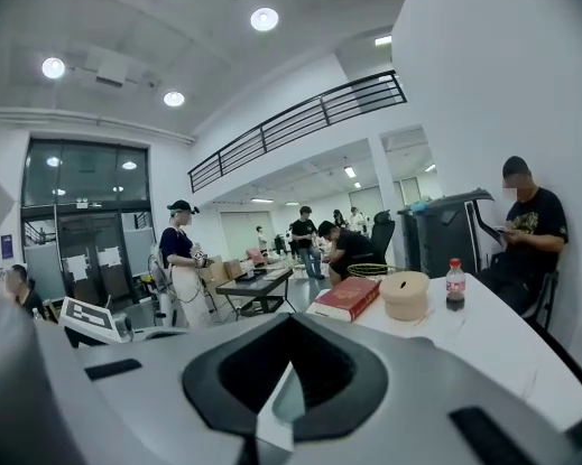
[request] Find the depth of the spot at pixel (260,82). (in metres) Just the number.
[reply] 3.587
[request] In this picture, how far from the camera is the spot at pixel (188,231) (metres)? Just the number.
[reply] 4.921
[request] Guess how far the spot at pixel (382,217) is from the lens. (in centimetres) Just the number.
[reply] 196.7
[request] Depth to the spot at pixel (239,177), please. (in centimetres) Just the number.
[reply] 402.7
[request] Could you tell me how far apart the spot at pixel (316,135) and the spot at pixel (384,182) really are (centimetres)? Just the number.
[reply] 157.4
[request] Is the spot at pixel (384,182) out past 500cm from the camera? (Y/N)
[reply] N.
